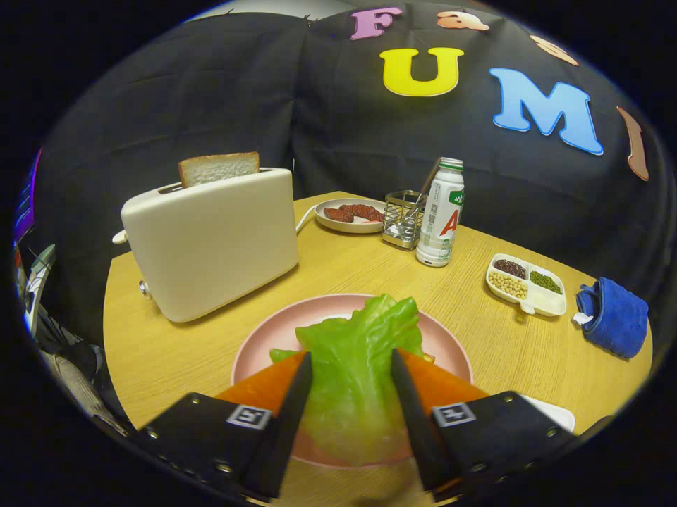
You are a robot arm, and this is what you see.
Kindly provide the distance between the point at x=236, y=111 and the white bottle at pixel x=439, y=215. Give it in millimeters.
984 mm

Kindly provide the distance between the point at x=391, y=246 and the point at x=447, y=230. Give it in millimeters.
133 mm

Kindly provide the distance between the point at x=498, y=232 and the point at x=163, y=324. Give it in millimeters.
816 mm

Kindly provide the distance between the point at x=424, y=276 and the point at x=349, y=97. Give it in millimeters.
888 mm

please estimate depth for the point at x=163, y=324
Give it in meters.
Around 0.227 m.

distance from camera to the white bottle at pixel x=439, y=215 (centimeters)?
Around 34.3 cm.

